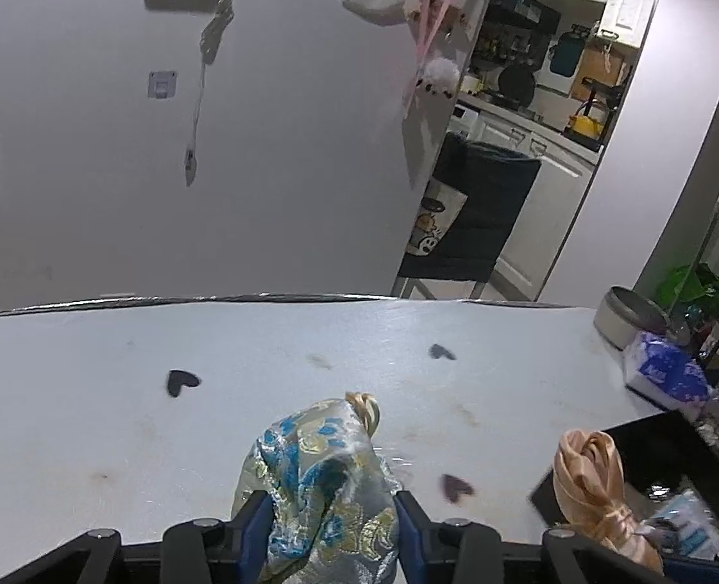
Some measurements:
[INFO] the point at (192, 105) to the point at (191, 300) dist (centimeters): 62
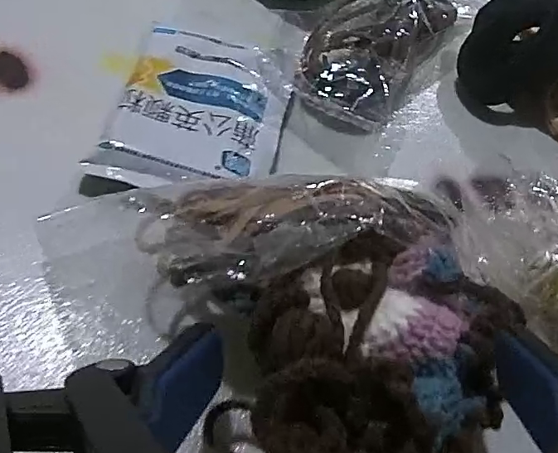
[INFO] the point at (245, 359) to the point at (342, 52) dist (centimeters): 14
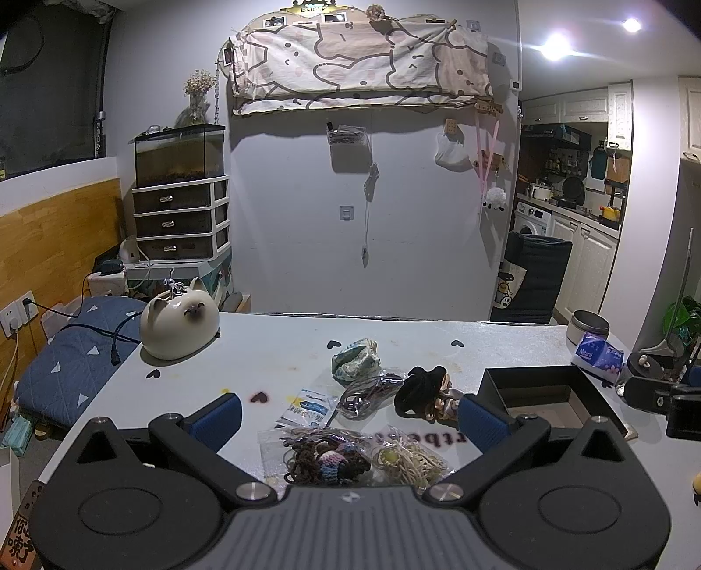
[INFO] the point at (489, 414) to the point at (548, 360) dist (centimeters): 63
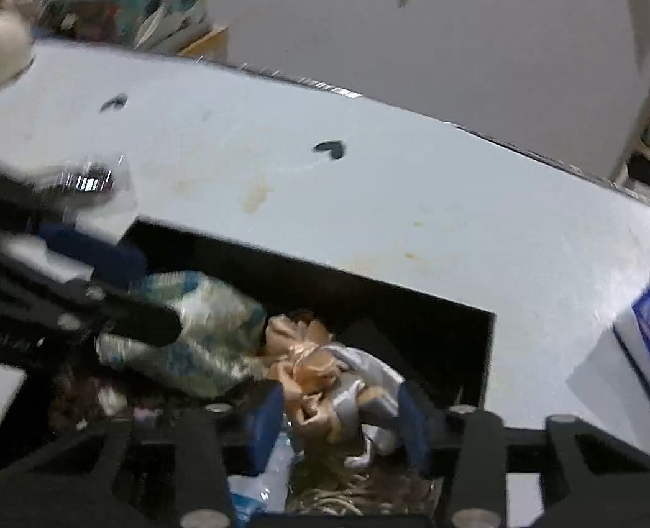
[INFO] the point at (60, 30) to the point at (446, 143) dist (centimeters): 106
